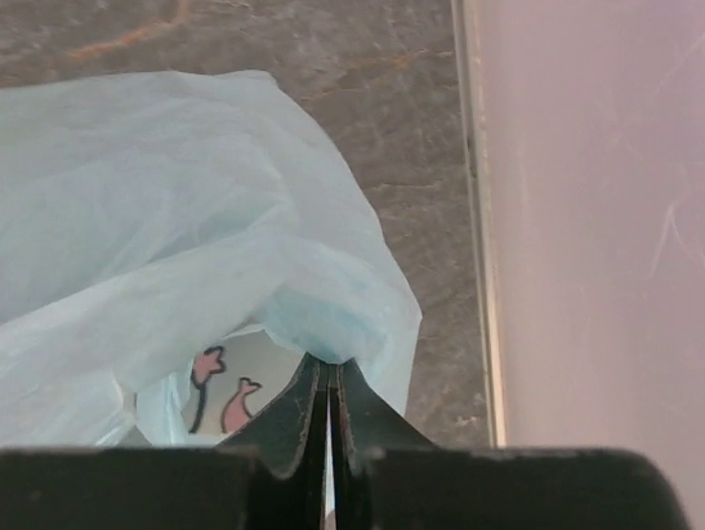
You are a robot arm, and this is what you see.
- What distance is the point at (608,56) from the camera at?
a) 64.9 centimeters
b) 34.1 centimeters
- b) 34.1 centimeters
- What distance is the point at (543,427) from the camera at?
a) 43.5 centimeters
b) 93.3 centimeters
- a) 43.5 centimeters
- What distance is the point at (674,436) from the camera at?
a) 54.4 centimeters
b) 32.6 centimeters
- b) 32.6 centimeters
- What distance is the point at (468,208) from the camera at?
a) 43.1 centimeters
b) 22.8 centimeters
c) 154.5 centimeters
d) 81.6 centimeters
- a) 43.1 centimeters
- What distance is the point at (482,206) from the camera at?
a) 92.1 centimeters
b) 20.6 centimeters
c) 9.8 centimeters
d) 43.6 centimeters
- d) 43.6 centimeters
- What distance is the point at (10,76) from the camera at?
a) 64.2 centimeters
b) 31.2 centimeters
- b) 31.2 centimeters
